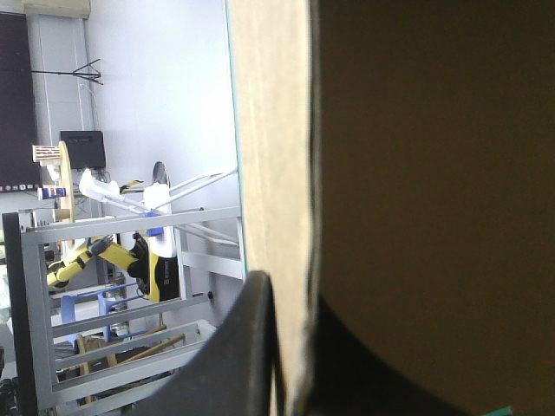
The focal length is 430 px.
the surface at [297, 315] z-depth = 0.09 m.
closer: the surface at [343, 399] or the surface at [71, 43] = The surface at [343, 399].
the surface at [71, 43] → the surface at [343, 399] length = 4.90 m.
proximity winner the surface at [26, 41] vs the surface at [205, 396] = The surface at [205, 396].
